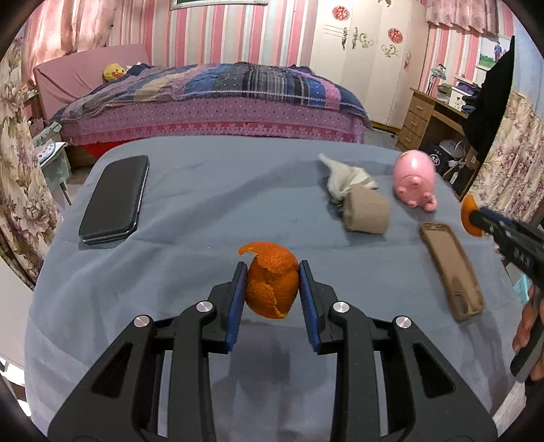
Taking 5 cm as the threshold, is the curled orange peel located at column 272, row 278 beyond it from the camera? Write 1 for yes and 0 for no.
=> 1
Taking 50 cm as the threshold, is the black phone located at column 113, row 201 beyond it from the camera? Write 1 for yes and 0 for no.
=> 0
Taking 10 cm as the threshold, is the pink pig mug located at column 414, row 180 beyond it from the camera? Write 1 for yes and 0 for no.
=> 1
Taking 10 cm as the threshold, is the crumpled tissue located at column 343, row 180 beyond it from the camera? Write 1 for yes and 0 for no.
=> 1
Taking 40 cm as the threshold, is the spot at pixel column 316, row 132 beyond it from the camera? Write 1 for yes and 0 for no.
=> 1
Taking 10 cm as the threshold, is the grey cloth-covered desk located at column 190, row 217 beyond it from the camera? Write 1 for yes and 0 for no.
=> 1
